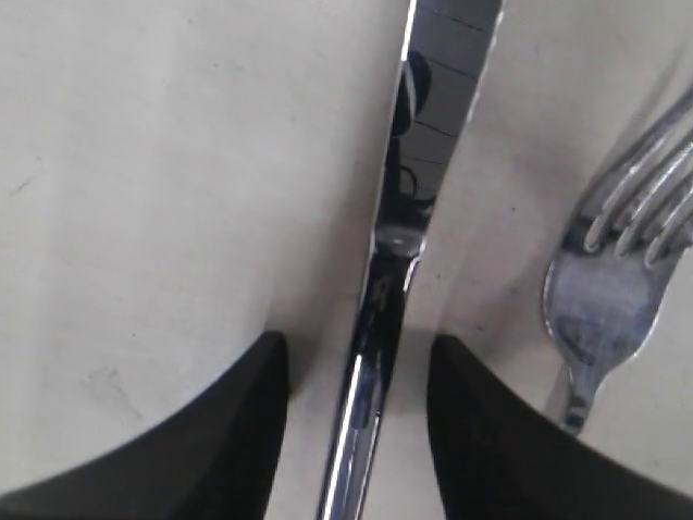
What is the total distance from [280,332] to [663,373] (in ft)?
0.277

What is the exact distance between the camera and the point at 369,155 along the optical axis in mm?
108

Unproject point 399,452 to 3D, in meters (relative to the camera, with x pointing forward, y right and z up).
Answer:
(0.128, 0.012, -0.045)

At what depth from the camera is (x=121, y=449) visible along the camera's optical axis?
0.231 feet

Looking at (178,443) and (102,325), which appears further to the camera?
(102,325)

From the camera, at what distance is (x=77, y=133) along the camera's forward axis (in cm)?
10.8

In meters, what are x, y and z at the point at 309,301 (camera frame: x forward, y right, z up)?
(0.118, -0.008, -0.009)

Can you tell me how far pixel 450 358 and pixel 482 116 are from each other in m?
0.048

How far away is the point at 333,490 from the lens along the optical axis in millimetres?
132

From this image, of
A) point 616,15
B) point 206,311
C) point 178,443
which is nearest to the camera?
point 178,443

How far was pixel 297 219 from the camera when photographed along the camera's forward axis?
0.112 metres

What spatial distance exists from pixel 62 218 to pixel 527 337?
0.103m

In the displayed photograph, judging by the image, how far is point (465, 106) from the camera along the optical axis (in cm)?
10.4

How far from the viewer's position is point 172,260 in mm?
116

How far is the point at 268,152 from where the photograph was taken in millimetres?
108

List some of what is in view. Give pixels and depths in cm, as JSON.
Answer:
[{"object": "knife", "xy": [417, 195], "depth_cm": 11.0}]

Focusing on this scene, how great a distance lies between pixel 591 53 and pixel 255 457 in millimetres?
94

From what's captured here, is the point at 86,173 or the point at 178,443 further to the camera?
the point at 86,173
